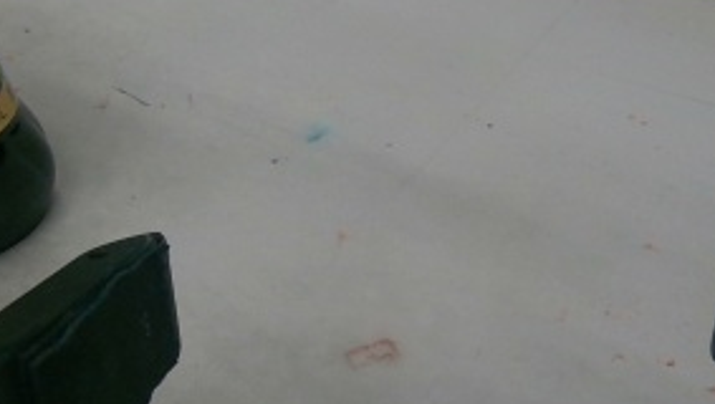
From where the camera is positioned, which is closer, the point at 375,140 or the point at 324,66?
the point at 375,140

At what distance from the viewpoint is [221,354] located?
0.152m

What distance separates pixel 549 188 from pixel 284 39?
0.164 metres

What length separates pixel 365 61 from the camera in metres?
0.278

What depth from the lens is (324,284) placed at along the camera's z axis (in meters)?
0.171

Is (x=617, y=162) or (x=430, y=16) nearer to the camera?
(x=617, y=162)

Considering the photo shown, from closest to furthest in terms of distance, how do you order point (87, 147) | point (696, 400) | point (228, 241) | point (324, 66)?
point (696, 400) < point (228, 241) < point (87, 147) < point (324, 66)

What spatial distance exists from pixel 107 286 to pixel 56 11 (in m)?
0.305

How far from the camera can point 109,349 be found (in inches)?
2.77

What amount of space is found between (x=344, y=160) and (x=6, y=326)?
163mm

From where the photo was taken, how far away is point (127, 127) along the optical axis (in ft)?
0.770

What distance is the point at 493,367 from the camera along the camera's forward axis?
0.147 m

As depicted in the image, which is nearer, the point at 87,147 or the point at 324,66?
the point at 87,147

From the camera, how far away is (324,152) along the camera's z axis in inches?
8.72

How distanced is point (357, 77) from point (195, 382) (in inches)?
6.59

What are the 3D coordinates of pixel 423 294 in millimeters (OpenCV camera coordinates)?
(20, 28, 167)

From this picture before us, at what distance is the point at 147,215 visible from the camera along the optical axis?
195 mm

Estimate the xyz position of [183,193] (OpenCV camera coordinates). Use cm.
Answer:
(-6.2, -0.3, 20.3)

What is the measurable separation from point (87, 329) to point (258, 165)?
15.2 cm

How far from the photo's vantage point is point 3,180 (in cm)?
17.7

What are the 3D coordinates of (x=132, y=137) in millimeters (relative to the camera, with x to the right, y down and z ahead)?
(-90, -26, 230)

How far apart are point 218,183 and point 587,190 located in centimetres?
13.8

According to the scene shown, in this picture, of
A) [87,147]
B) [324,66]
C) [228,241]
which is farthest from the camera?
[324,66]
